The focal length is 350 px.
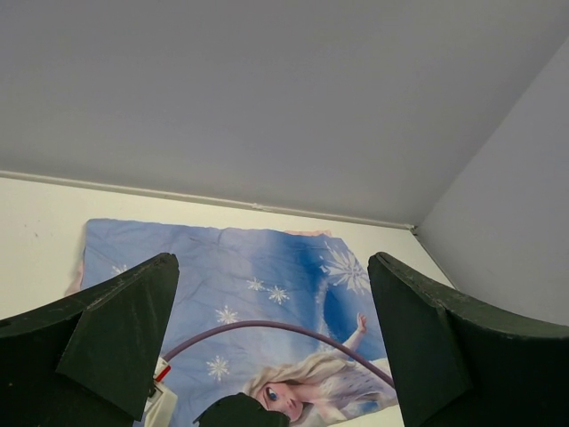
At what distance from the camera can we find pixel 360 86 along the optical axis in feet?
2.380

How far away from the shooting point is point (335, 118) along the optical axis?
75.9cm

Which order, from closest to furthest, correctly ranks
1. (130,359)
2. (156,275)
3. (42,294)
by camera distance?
(130,359) < (156,275) < (42,294)

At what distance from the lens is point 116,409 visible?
97mm

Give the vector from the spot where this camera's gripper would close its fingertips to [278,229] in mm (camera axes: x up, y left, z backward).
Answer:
(-8, 13, -647)

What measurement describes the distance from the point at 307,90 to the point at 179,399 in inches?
22.77

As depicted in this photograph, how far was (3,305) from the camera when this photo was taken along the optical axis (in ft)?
1.421

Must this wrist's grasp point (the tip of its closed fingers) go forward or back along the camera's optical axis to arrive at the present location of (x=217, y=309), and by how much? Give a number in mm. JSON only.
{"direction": "forward", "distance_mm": 404}

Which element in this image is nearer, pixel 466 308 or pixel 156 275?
pixel 466 308

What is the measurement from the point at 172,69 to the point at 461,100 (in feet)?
2.150

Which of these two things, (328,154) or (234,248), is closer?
(234,248)

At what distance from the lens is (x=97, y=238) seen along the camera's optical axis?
0.566m

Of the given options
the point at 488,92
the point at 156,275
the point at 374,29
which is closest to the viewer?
the point at 156,275

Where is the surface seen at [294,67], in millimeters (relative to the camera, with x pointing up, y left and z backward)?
(288, -15, -659)

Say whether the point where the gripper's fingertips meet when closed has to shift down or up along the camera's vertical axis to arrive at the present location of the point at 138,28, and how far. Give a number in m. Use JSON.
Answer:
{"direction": "up", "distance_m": 0.316}

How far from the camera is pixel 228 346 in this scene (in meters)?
0.510

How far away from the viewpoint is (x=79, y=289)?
0.483 metres

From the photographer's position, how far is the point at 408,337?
104 mm

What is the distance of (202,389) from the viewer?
44.9 centimetres

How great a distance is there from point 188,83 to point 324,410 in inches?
22.77

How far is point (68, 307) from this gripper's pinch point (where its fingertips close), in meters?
0.080

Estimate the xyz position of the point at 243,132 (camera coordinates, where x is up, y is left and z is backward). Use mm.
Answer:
(177, 91, -719)

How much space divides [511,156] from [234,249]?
28.57 inches

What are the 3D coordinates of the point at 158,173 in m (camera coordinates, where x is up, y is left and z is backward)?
(0.095, 0.267, -0.722)

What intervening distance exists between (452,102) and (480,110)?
0.096m

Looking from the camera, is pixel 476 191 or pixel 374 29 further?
pixel 476 191

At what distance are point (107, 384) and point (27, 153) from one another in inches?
27.37
